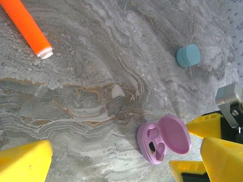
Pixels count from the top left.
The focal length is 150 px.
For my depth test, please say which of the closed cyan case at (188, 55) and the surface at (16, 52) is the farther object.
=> The closed cyan case at (188, 55).
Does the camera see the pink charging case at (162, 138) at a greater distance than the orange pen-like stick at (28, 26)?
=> Yes.
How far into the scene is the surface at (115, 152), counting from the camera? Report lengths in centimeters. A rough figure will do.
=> 18 centimeters.
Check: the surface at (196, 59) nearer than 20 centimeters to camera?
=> No.
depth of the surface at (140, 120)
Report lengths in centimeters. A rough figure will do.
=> 22 centimeters.
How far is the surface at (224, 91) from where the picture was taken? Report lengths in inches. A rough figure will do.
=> 7 inches.
